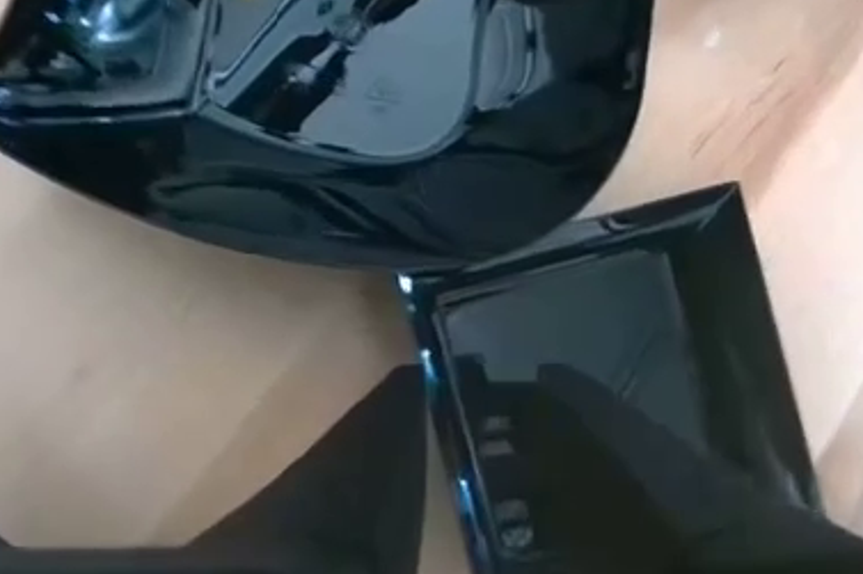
In the gripper's forward direction, the gap from the tips to the small square plate at (630,355) measures 0.8 cm.
In its own frame, the gripper should go toward the small square plate at (630,355) by 2.3 cm right and 0.2 cm up.
